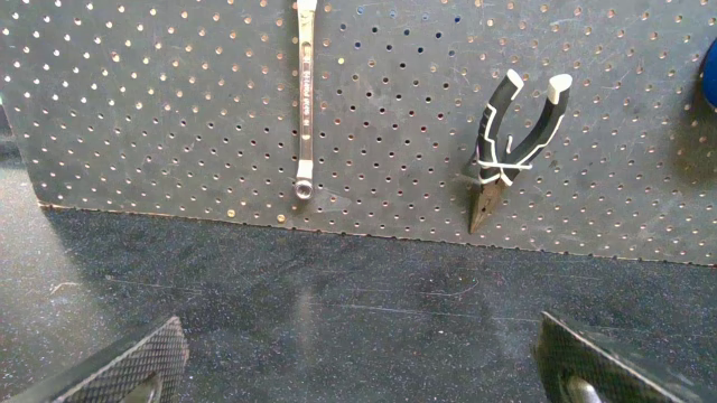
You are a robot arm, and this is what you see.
**Looking at the fingertips, which is closer: the pliers at (x=499, y=172) or the pegboard at (x=150, y=84)? Format: JSON**
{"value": "pliers"}

